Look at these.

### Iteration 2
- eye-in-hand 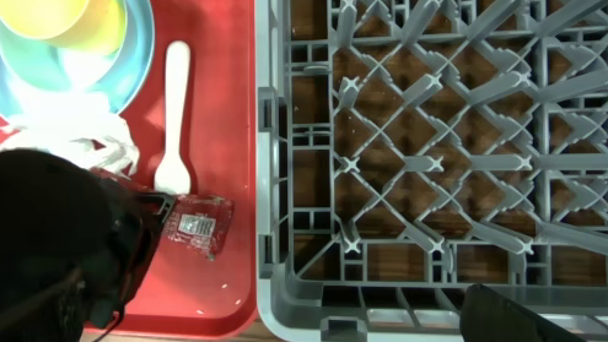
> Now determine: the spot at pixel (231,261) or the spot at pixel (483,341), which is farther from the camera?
The spot at pixel (231,261).

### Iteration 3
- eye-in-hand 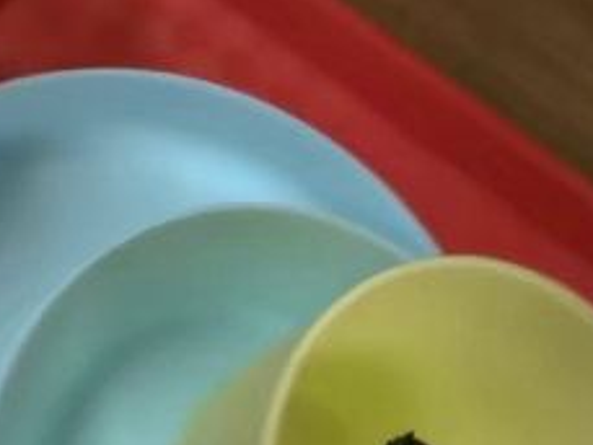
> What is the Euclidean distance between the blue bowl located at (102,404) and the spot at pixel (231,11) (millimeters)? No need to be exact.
123 millimeters.
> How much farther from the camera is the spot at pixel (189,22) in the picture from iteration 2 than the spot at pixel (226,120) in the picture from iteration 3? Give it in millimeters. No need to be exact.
134 millimeters.
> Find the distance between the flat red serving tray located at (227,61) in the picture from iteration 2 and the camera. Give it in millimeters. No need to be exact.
359 millimeters.
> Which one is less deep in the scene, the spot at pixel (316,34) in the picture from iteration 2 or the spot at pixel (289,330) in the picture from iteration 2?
The spot at pixel (289,330) in the picture from iteration 2.
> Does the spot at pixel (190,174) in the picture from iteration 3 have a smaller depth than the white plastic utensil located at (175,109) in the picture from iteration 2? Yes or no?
Yes.
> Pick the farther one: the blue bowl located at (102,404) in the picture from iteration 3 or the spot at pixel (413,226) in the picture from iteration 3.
The spot at pixel (413,226) in the picture from iteration 3.
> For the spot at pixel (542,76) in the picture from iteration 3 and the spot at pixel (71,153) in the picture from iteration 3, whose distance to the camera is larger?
The spot at pixel (542,76) in the picture from iteration 3.
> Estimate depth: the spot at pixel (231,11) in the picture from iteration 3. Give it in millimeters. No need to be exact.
253 millimeters.
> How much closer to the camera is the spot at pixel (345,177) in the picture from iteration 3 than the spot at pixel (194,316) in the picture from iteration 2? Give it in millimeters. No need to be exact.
129 millimeters.
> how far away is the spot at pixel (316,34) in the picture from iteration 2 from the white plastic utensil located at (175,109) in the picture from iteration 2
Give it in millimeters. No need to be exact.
144 millimeters.
